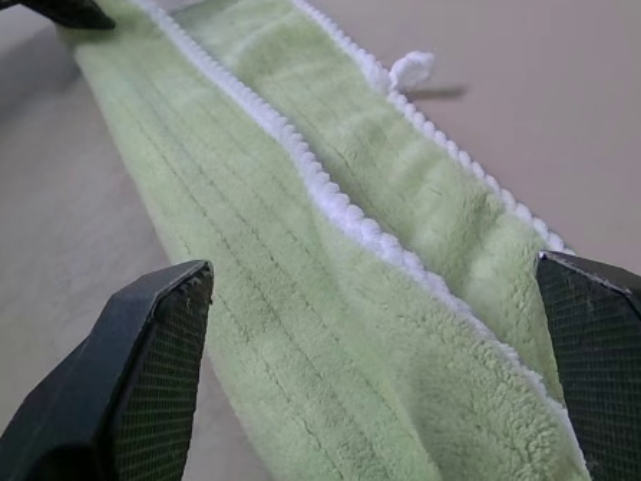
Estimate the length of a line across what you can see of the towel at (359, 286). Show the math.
Real size ≈ 12.6 cm
Opposite edges: (211, 353), (527, 211)
Size in the image = sqrt((527 - 211)^2 + (353 - 211)^2) = 346 px
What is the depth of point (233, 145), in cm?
26.9
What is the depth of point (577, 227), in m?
0.210
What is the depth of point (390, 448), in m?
0.148
